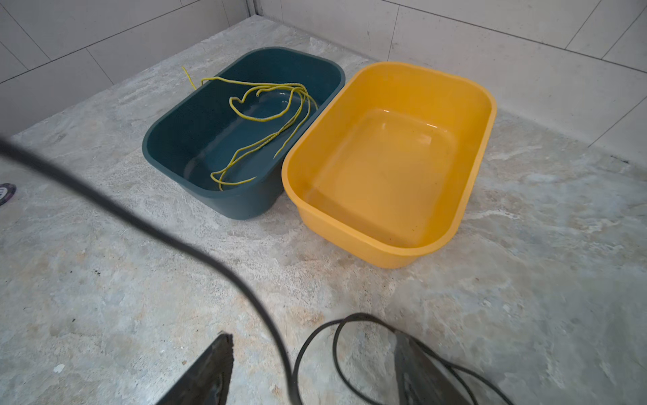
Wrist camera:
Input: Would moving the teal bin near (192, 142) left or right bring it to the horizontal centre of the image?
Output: right
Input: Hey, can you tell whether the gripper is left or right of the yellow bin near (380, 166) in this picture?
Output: left
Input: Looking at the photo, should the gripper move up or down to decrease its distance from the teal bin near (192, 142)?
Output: up
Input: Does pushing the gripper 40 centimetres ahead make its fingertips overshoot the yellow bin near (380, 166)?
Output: yep
